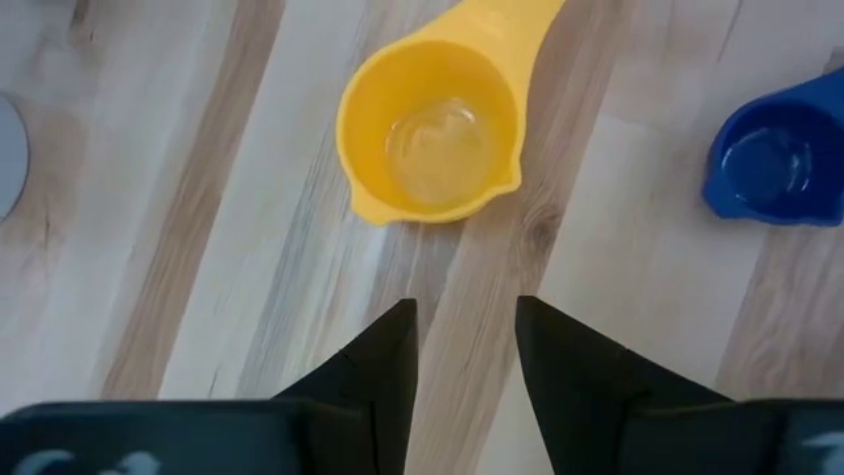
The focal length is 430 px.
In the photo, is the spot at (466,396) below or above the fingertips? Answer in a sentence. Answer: The spot at (466,396) appears below the fingertips in the photo.
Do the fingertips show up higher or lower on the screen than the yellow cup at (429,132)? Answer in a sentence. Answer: In the picture, the fingertips appear lower than the yellow cup at (429,132).
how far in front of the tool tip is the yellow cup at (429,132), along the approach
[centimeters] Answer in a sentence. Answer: In the gripper's forward direction, the gap from the tips to the yellow cup at (429,132) measures 12.3 centimeters.
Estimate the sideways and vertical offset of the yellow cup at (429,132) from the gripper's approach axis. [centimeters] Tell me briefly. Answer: Move 0.9 centimeters left and 3.4 centimeters up.
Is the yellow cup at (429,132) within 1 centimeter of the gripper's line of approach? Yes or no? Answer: no
